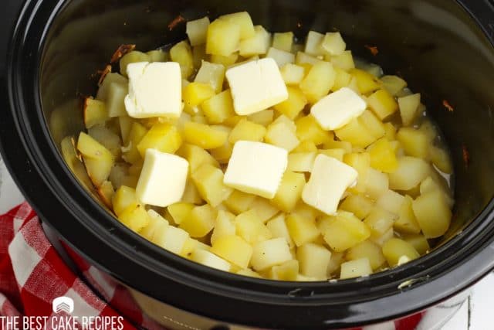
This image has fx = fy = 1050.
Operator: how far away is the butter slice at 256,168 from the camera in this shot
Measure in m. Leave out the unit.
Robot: 0.563
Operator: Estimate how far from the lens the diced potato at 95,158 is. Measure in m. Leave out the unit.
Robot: 0.581
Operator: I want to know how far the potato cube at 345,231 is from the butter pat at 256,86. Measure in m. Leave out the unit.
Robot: 0.098
